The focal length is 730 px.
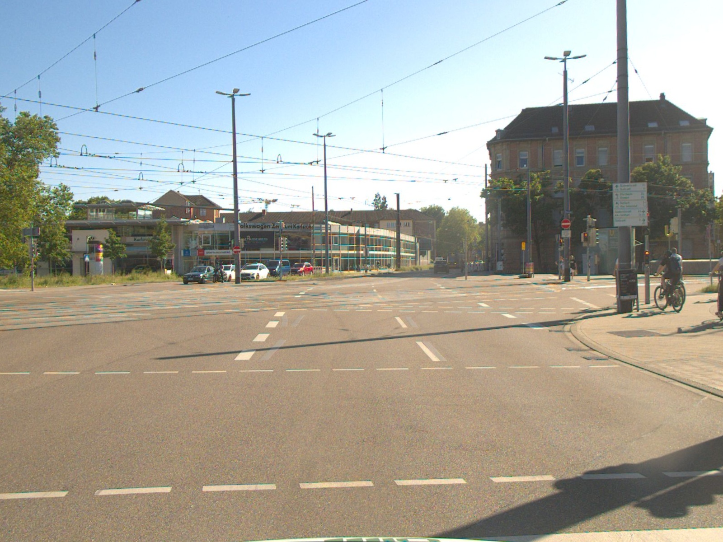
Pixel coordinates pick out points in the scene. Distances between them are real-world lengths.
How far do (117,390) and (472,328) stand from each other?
10.5 m

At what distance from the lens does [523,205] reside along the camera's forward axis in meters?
79.1

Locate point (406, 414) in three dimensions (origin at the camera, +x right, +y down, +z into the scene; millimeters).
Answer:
(477, 1436, 7689)

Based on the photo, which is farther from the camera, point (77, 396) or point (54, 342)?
point (54, 342)

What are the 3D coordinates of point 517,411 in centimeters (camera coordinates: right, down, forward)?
(167, 144, 786)

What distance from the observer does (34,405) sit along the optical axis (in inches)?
315

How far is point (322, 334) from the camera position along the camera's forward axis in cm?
1636

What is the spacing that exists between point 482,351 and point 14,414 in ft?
27.5

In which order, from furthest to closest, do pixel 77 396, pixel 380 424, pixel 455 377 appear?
pixel 455 377 → pixel 77 396 → pixel 380 424

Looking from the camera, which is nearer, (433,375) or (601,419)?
(601,419)

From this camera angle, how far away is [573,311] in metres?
22.9

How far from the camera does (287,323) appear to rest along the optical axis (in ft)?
61.8

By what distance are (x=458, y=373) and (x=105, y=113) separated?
13686 millimetres

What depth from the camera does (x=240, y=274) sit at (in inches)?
2152

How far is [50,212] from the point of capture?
74.6 m

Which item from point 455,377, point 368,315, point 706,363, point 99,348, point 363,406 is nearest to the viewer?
point 363,406

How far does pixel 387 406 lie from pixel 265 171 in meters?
26.4

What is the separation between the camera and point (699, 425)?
23.9 feet

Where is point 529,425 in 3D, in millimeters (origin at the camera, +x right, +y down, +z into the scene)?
(1645, 1445, 7199)

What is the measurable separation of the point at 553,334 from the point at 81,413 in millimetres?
11679

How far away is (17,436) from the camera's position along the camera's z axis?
649 cm

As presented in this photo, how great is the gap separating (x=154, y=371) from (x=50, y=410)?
9.75ft

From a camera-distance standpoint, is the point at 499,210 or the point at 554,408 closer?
the point at 554,408
